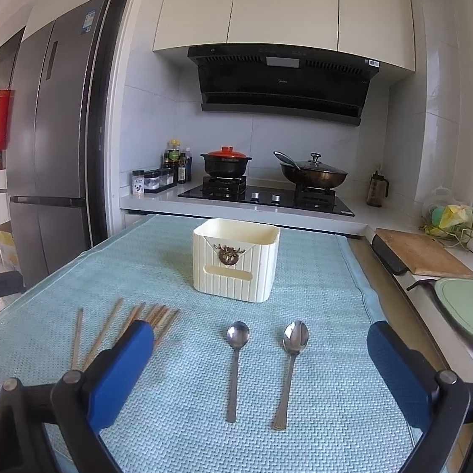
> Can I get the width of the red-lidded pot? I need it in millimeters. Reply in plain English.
The true width of the red-lidded pot is 209 millimeters.
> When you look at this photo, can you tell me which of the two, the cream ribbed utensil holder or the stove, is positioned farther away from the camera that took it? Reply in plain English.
Ranking the cream ribbed utensil holder and the stove by depth, the farther comes out as the stove.
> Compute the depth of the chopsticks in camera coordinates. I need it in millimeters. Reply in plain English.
The chopsticks lies at roughly 401 millimeters from the camera.
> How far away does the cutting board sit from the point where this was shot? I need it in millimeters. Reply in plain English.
The distance between the lens and the cutting board is 609 millimeters.
